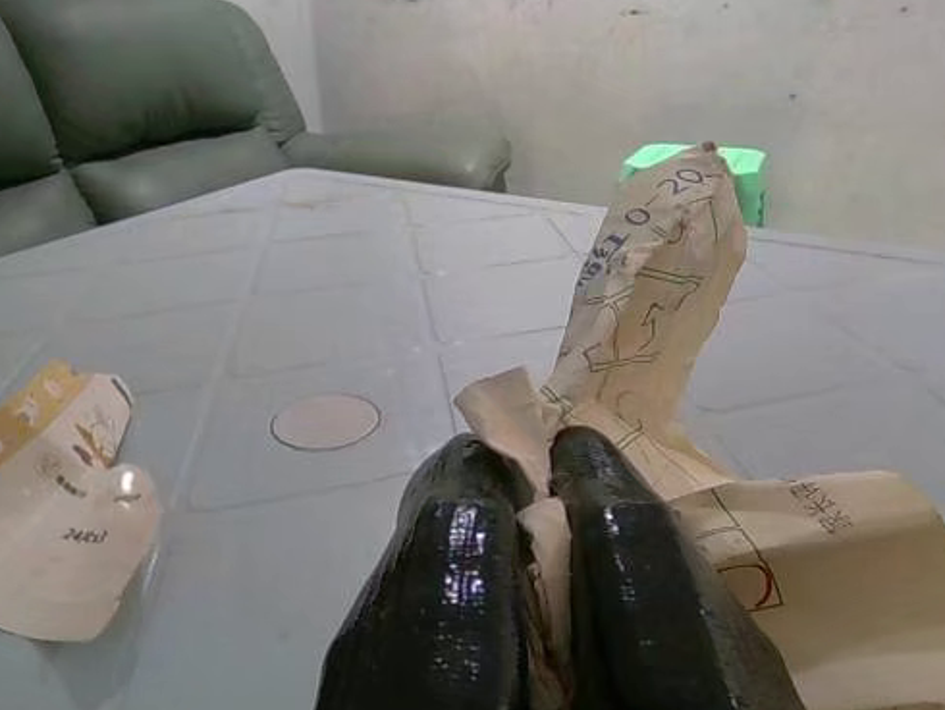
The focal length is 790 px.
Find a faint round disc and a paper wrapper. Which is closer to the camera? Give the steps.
Faint round disc: at (330, 419), depth ~ 33.3 cm
Paper wrapper: at (922, 664), depth ~ 8.2 cm
Compare the depths: 8.2 < 33.3
Closer to the camera: paper wrapper
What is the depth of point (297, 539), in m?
0.26
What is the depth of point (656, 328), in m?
0.12
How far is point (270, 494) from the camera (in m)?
0.28
